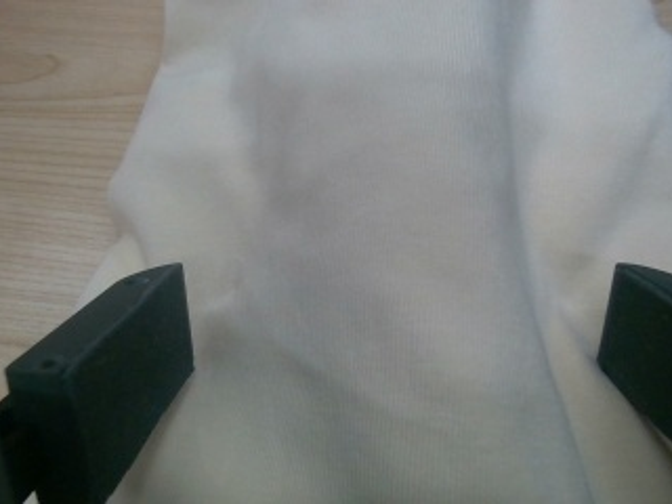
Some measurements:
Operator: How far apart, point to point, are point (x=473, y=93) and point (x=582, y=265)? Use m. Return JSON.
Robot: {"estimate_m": 0.044}
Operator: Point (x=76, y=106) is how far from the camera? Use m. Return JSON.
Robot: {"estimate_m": 0.153}
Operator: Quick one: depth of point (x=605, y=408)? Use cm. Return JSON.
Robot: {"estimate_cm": 8.4}
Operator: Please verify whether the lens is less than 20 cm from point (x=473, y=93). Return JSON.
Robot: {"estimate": true}
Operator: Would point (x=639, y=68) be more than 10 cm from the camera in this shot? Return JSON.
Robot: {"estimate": true}
